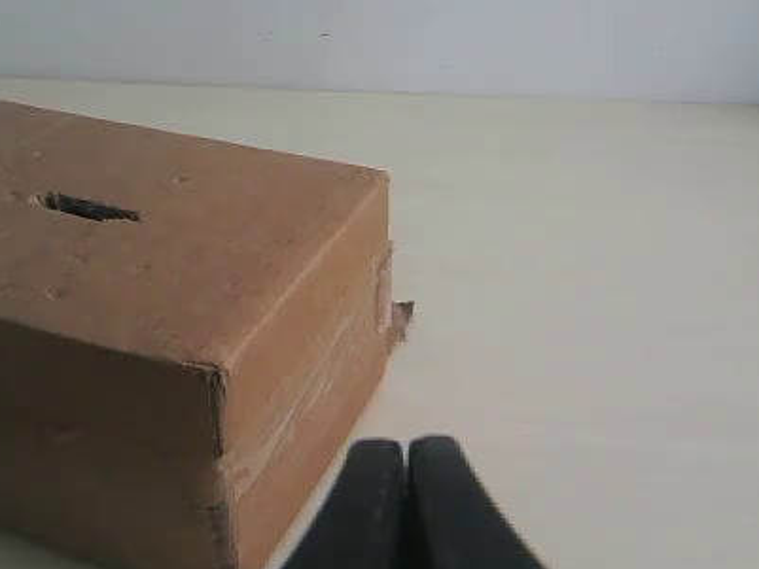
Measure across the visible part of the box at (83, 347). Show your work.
True span ≈ 16.4 cm
Opposite edges: (48, 543), (123, 126)
Span in pixels = √((123 − 48)² + (543 − 126)²) = 424 px
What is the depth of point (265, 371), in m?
0.29
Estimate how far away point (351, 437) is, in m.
0.38
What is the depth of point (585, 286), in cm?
47.3
